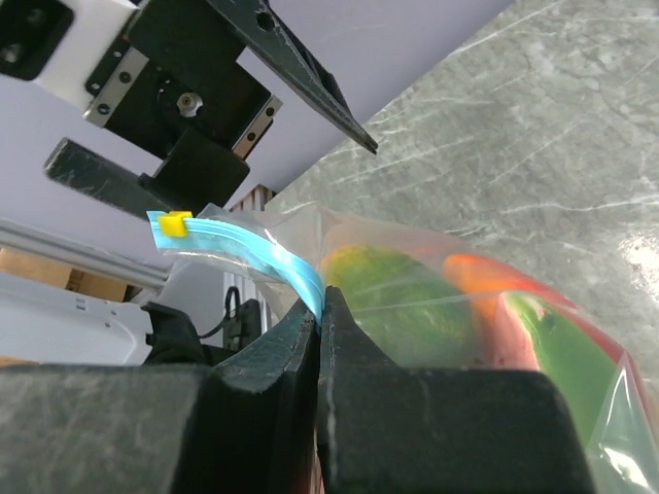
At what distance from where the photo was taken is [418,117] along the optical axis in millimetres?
465

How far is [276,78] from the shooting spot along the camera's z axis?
49.9 centimetres

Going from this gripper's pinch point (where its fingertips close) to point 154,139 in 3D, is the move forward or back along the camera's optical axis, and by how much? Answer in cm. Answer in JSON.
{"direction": "forward", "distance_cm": 6.7}

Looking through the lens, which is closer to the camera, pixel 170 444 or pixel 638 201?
pixel 170 444

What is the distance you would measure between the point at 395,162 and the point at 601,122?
20.4 centimetres

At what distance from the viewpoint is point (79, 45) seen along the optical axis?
18.1cm

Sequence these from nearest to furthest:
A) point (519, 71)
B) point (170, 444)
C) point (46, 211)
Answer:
point (170, 444) → point (519, 71) → point (46, 211)

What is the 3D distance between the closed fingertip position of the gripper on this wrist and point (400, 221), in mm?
289

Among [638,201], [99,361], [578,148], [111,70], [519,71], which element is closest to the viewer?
[111,70]

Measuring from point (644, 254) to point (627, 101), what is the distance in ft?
0.42

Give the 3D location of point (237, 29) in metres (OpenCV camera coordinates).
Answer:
(-0.049, -0.105, 0.195)

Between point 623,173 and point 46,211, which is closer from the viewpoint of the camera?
point 623,173

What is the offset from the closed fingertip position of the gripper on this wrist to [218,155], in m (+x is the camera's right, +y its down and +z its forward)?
(-0.063, -0.070, 0.085)

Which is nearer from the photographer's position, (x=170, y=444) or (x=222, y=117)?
(x=170, y=444)

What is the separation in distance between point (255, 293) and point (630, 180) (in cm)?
43.0

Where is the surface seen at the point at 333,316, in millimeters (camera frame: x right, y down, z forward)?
(-1, 19, 109)

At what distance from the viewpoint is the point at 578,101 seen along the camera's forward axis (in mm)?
340

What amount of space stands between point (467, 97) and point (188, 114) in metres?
0.31

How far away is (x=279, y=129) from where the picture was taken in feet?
1.84

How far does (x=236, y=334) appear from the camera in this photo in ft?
1.74

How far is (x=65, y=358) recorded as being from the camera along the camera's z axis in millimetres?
345

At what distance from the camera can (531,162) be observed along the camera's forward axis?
34.9 cm

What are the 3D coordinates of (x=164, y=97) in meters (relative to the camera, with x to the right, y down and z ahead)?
(-0.090, -0.077, 0.209)

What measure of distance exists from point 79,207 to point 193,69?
1.748ft

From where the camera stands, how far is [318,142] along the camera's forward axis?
0.59 meters

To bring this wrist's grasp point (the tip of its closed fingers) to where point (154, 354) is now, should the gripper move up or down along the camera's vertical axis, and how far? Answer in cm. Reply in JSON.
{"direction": "down", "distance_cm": 8.6}

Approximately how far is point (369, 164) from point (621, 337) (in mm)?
318
